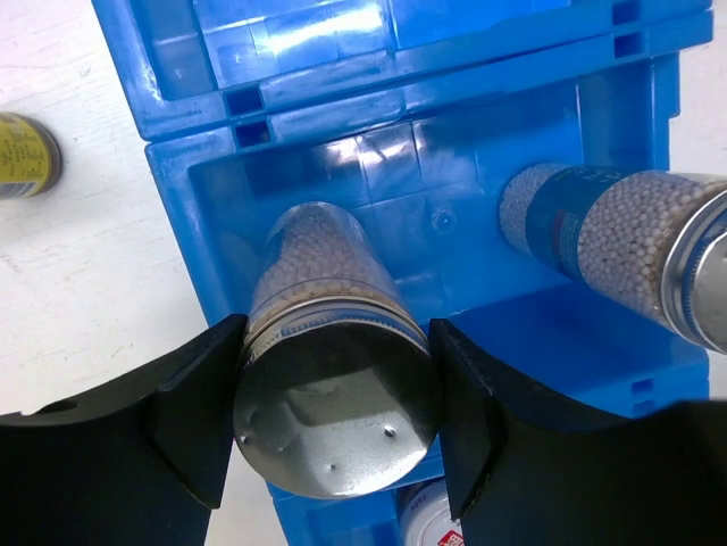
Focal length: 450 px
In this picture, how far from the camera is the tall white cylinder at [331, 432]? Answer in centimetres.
It's 11.0 cm away.
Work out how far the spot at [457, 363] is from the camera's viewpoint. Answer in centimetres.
About 10.6 cm.
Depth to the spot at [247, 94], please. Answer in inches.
It's about 5.8 in away.
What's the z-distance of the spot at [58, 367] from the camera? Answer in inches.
Looks like 11.1 in.
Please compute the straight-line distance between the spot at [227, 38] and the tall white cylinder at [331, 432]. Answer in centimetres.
Just about 21.7 cm.
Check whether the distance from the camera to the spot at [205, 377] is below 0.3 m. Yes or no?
Yes.
